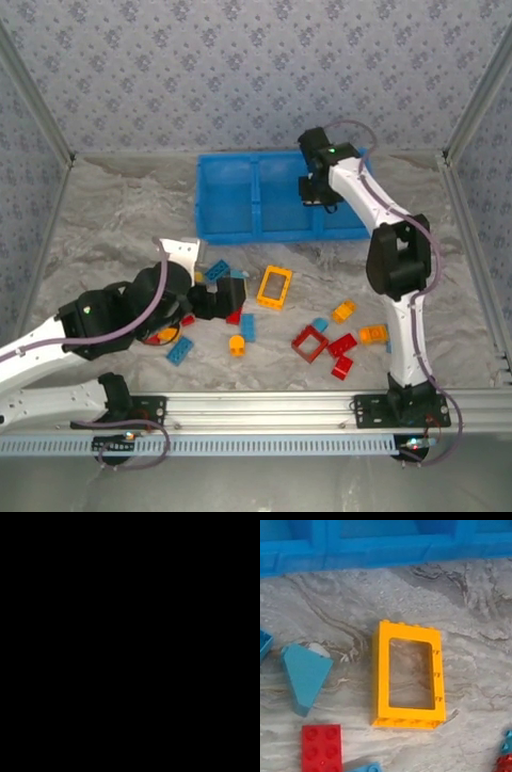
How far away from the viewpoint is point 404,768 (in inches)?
14.26

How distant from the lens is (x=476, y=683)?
0.422 m

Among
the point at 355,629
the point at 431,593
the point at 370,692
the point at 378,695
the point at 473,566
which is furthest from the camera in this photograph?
the point at 473,566

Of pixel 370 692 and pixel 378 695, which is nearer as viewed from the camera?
pixel 378 695

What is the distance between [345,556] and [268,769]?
8.06 inches

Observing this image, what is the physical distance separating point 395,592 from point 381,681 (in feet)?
0.418

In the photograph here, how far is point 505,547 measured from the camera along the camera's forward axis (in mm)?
460

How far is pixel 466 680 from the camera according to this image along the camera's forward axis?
1.380ft

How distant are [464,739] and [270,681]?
19.3 cm

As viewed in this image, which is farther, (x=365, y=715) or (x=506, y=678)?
(x=506, y=678)

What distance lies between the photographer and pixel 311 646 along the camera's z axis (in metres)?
0.391

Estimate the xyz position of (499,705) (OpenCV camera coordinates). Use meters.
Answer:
(0.125, 0.066, 0.418)

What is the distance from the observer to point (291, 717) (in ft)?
1.172

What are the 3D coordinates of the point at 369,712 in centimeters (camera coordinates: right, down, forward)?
(-1.5, 6.3, 37.8)

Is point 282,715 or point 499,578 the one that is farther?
point 499,578

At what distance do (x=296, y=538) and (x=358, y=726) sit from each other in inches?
7.74

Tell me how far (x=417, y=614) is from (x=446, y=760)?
0.534 ft

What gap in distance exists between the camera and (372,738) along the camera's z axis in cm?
36.7

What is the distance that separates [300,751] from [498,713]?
206mm

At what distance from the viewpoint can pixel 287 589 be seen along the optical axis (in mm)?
411

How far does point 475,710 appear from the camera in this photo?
40.8cm

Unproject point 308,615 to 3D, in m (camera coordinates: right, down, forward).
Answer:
(-0.075, -0.030, 0.404)

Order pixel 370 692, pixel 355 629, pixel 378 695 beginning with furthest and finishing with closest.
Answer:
pixel 355 629, pixel 370 692, pixel 378 695
